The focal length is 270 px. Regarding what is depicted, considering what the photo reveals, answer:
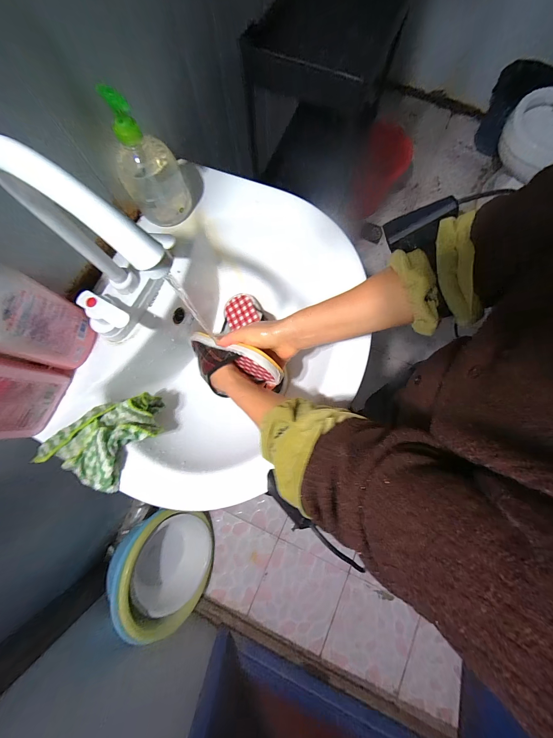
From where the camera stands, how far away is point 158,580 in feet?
3.266

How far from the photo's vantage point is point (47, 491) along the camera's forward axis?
31.25 inches

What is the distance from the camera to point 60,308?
358 millimetres

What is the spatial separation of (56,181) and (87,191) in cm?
1.7

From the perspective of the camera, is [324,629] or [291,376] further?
[324,629]

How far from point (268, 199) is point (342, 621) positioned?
4.745ft

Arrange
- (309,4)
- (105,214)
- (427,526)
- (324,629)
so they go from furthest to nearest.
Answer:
(324,629), (309,4), (105,214), (427,526)

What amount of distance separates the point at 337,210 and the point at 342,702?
2.098 metres

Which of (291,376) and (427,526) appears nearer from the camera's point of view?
(427,526)

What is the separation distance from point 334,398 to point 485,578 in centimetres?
28.1

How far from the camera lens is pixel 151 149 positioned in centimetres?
37.7

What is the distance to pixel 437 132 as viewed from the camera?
1.529 meters

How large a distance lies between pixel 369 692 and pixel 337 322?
1411 millimetres

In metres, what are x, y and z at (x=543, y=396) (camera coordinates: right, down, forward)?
(0.196, 0.020, 0.200)

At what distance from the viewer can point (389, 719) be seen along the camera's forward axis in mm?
950

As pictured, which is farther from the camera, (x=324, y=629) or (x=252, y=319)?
(x=324, y=629)

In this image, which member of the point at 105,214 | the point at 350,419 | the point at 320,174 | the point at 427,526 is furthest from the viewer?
the point at 320,174

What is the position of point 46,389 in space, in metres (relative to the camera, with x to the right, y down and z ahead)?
(-0.312, 0.028, 0.370)

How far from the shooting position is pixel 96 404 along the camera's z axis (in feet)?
1.342

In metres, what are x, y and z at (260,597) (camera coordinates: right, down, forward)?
(-0.061, 0.883, 1.054)

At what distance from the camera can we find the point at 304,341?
1.144ft

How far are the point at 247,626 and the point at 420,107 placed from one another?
2614mm

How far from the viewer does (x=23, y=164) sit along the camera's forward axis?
0.543 feet
